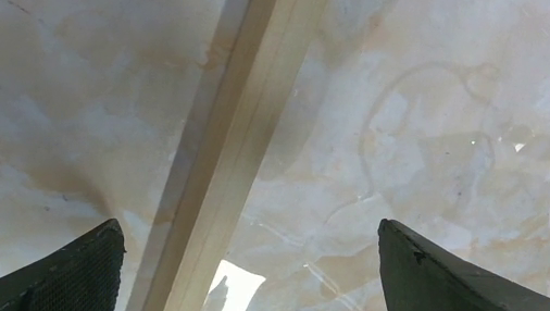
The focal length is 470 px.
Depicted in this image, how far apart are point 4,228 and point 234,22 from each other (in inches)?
3.66

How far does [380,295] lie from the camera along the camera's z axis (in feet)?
0.78

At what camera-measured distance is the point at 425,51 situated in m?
0.17

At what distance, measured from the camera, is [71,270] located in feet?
0.34

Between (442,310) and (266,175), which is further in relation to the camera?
(266,175)

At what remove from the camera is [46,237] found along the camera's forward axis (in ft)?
0.47

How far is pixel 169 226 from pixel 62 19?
0.252 ft

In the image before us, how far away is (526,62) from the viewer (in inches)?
7.93

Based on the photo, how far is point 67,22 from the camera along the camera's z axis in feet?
0.39

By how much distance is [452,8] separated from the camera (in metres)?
0.17

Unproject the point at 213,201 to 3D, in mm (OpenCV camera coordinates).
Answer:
(-21, 16, 161)

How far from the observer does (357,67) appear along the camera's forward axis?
16.5cm

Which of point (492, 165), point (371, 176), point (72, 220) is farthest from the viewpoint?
point (492, 165)

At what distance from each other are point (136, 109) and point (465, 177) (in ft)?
0.51

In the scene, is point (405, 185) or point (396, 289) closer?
point (396, 289)

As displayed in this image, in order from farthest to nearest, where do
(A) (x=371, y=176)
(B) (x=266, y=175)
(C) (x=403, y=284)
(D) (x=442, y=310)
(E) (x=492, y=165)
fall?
(E) (x=492, y=165) > (A) (x=371, y=176) > (B) (x=266, y=175) > (C) (x=403, y=284) > (D) (x=442, y=310)

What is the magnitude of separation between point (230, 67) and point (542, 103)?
0.508ft

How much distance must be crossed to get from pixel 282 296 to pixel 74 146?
0.376 ft

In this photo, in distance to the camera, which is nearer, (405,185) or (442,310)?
(442,310)

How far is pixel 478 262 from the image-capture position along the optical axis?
263 mm

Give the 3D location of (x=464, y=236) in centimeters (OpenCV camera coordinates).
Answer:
(9.7, 4.2, 24.5)

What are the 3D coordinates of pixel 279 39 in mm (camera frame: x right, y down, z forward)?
(1, -35, 146)

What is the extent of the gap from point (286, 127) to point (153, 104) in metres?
0.05
